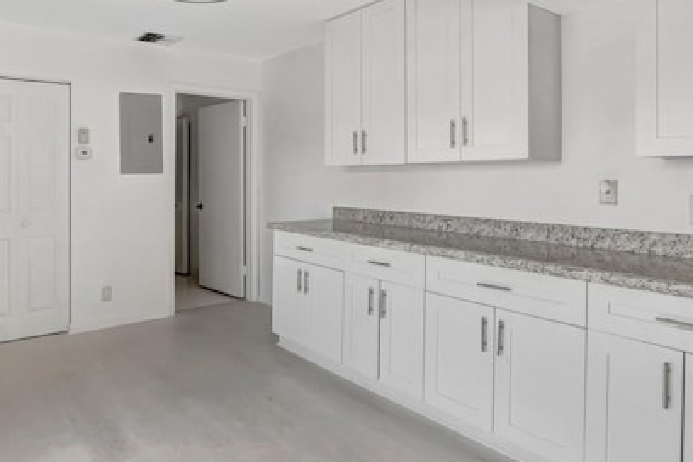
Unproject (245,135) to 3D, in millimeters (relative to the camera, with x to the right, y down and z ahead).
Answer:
(-1007, -953, 5005)

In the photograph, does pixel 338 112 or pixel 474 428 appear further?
pixel 338 112

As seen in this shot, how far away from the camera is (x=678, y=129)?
2244mm

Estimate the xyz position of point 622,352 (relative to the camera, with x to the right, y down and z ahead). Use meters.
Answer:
(0.97, 0.42, 2.08)

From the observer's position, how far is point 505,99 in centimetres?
273

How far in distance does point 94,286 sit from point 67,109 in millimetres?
1445

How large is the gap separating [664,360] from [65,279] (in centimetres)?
383

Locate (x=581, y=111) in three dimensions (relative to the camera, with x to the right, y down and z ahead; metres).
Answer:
(1.16, -0.61, 2.76)

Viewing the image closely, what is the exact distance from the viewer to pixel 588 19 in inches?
106

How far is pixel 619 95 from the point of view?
8.65 ft

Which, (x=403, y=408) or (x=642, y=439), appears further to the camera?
(x=403, y=408)

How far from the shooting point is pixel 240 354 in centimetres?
369

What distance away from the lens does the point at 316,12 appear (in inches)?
140

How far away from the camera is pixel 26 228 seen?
3711 millimetres

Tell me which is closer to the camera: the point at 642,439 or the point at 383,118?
the point at 642,439

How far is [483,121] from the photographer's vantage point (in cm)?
283

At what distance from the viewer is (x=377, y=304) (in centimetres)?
303

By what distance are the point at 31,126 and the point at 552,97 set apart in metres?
3.56

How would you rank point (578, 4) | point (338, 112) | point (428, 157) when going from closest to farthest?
1. point (578, 4)
2. point (428, 157)
3. point (338, 112)

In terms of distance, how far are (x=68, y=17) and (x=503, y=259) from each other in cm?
328

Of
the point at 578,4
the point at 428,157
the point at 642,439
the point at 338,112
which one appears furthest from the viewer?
the point at 338,112

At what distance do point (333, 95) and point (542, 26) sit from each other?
151 centimetres

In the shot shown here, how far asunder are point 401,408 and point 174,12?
289 cm
